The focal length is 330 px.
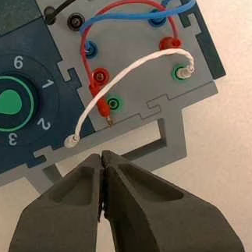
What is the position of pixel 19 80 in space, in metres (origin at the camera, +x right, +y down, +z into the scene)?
(-0.078, -0.033, 0.235)

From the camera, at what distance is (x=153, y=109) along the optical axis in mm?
266

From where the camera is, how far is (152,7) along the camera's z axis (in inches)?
9.96

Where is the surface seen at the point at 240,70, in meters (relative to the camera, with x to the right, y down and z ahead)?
(0.091, -0.045, 0.280)

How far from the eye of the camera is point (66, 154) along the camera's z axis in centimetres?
26.7

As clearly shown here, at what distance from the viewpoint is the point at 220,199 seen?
11.80 inches

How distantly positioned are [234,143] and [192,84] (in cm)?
6.6

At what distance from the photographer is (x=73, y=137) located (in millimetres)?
235

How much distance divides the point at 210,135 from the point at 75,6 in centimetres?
15.3

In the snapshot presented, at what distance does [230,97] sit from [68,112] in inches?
5.22

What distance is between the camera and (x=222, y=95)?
0.929 ft

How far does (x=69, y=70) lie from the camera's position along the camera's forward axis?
0.840ft

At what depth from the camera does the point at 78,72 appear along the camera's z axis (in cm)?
25.7

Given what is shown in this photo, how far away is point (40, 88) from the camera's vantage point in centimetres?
25.7

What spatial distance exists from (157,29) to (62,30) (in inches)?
2.86

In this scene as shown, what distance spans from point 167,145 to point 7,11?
16.5 cm

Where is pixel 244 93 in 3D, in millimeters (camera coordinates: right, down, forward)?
(95, -27, 283)

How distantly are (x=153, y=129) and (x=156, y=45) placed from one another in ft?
0.237
